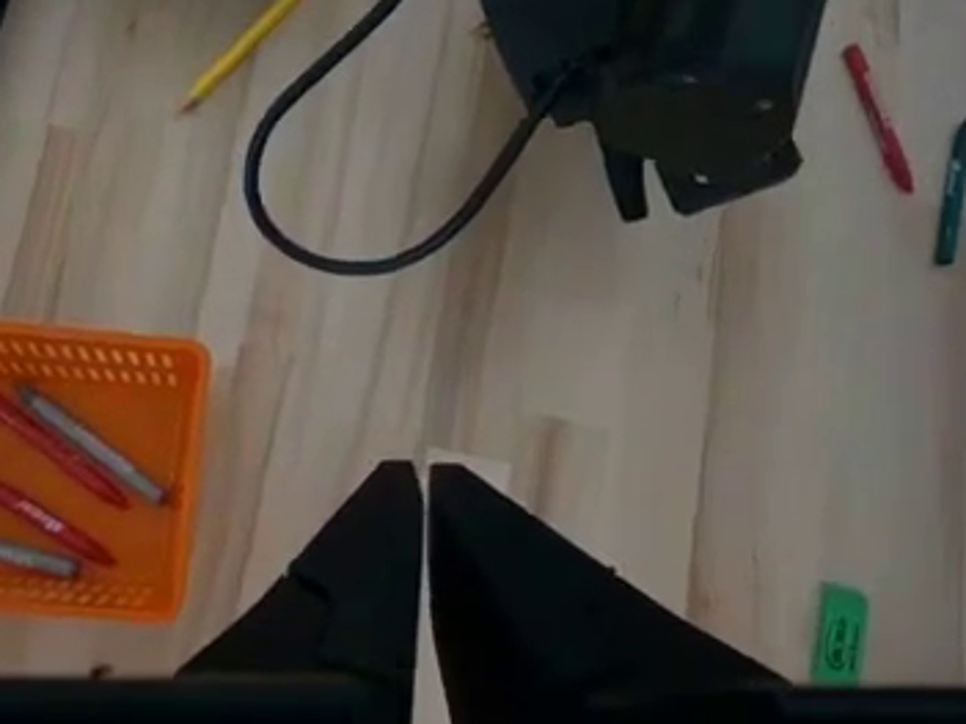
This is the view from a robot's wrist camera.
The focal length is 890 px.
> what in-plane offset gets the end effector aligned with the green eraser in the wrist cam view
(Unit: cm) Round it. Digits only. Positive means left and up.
(-22, -22)
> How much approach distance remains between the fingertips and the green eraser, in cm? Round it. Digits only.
25
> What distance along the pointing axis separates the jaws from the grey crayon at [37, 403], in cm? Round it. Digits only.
27
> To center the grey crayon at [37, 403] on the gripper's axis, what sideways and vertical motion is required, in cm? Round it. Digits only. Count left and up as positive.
(+16, -10)
